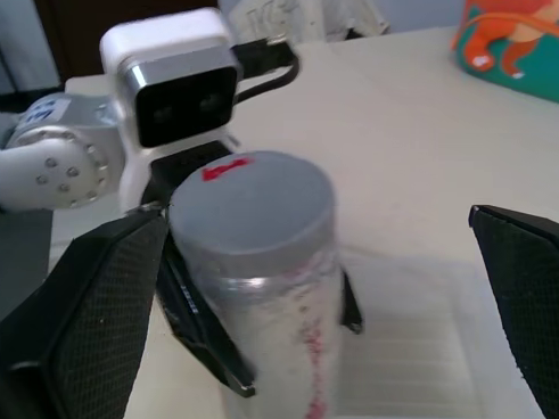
Q1. 20 centimetres: is the spot at x=459, y=401 farther than that from the camera?
[1] Yes [2] No
A1. [1]

Q2. Along the viewing direction, how far away is the spot at x=198, y=240?
[1] 5 centimetres [2] 8 centimetres [3] 13 centimetres [4] 4 centimetres
A2. [3]

Q3. For the spot at x=290, y=64 and the spot at x=228, y=290, whose distance to the camera is larger?
[1] the spot at x=290, y=64 [2] the spot at x=228, y=290
A3. [1]

Q4. Which of the spot at x=122, y=410 and the spot at x=237, y=318 is at the front, depth-wise?
[1] the spot at x=237, y=318 [2] the spot at x=122, y=410
A4. [2]

Q5. Does the spot at x=514, y=24 lie beyond 100 centimetres of the camera?
[1] No [2] Yes
A5. [1]

Q6. Say how far the spot at x=290, y=64 is from the spot at x=228, y=290.
[1] 9 centimetres [2] 13 centimetres [3] 6 centimetres
A6. [2]

